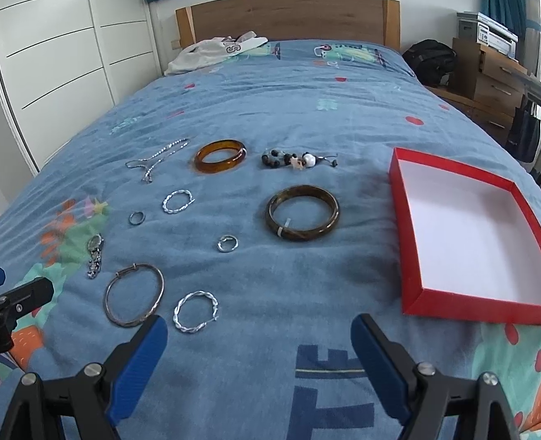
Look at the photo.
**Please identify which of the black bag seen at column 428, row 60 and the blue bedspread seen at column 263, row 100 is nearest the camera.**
The blue bedspread.

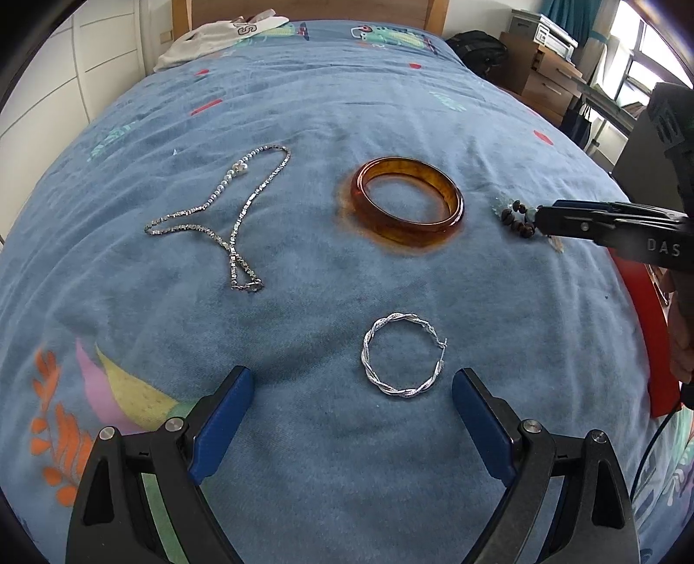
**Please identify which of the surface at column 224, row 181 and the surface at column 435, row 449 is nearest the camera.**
The surface at column 435, row 449.

